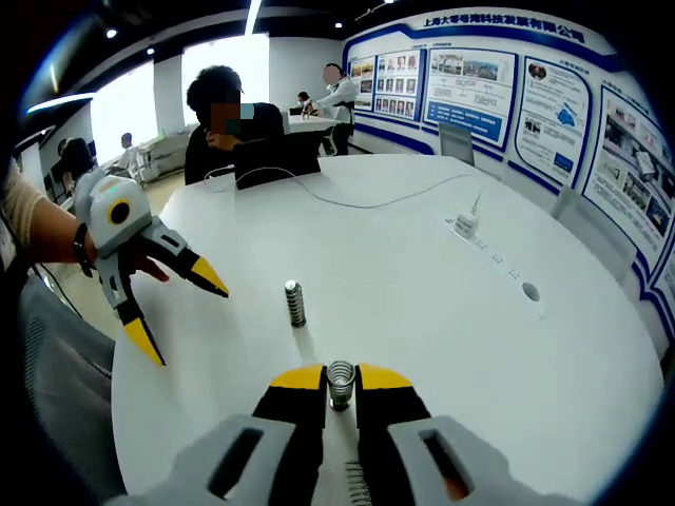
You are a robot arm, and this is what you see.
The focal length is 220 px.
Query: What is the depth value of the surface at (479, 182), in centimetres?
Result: 65
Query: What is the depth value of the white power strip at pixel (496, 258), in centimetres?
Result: 32
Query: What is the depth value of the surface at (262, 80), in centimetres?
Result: 287
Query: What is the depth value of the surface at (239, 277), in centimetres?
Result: 27
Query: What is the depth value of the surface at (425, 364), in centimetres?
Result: 19
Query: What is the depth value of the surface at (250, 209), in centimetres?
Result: 41
